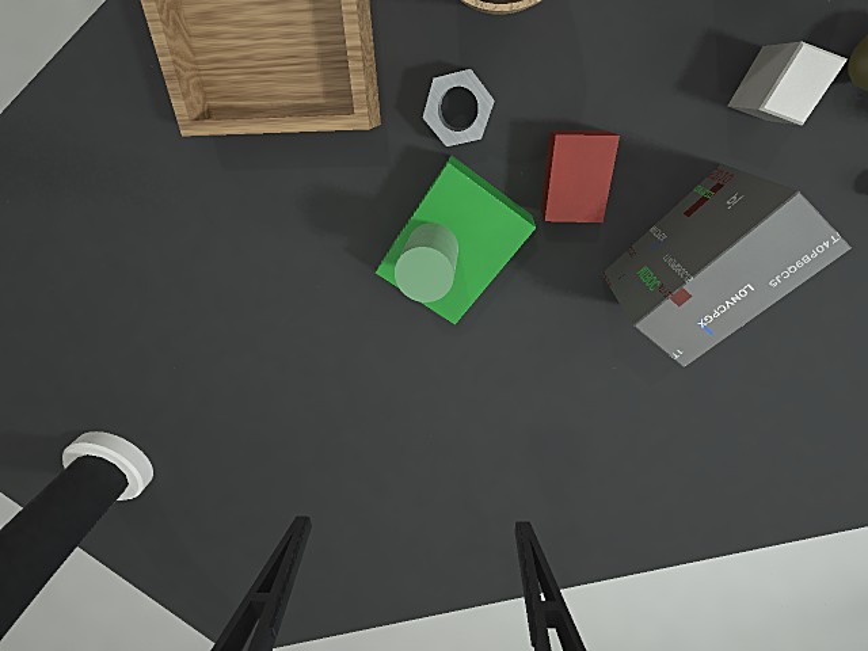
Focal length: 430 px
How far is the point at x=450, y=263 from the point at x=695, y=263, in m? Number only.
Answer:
0.137
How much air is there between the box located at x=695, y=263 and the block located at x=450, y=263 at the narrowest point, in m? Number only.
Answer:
0.070
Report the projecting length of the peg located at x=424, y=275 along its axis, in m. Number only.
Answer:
0.048
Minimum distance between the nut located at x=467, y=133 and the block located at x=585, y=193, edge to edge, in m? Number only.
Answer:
0.041
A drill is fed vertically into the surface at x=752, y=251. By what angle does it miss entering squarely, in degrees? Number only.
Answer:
0
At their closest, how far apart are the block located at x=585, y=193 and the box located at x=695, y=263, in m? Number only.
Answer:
0.039
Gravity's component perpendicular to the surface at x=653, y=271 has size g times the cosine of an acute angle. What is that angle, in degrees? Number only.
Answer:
90
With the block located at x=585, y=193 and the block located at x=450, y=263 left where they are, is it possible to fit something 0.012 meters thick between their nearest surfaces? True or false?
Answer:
false
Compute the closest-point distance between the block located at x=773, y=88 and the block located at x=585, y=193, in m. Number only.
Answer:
0.068
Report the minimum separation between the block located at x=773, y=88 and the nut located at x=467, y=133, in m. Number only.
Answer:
0.141
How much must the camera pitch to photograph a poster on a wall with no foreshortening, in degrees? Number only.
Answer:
60
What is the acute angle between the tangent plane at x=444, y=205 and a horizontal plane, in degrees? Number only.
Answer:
0
